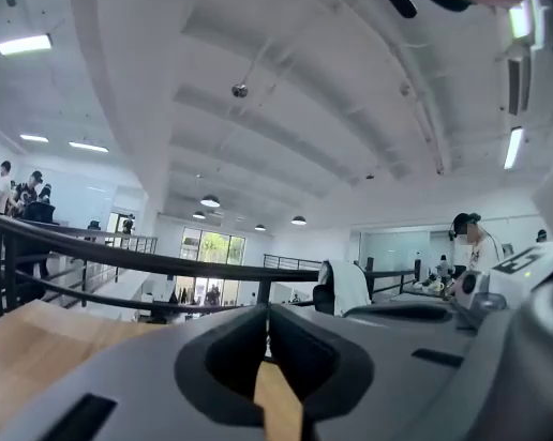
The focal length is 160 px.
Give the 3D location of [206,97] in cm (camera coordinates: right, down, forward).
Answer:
(-130.7, -238.5, 252.3)

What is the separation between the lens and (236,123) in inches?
123.85

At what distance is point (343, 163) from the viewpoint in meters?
4.198

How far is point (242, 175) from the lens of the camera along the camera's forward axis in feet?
16.358

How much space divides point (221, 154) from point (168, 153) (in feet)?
5.094

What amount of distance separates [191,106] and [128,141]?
162.6 centimetres

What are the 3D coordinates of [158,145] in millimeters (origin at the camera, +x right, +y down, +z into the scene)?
(-2506, -1651, 2786)

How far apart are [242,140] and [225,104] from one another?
3.505 ft

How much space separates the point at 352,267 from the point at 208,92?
350.2 cm

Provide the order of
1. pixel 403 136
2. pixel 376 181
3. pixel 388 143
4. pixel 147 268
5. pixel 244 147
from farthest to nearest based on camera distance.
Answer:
pixel 376 181 > pixel 244 147 > pixel 388 143 > pixel 403 136 > pixel 147 268

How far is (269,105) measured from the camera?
269.8cm

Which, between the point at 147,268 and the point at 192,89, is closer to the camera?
the point at 147,268

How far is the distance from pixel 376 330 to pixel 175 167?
231.85 inches

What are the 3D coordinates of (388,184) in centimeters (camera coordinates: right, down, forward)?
(349.7, -112.3, 451.5)

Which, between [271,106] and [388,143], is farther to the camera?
[388,143]

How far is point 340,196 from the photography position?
5500 millimetres

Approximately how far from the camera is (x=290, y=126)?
3.218 m

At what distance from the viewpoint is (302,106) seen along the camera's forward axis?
264.9cm

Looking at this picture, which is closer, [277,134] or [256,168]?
[277,134]

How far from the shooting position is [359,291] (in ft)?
2.858

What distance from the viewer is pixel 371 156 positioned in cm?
364.5

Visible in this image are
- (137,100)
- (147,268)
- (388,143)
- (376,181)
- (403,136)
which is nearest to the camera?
(147,268)

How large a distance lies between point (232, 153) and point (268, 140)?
122.7cm
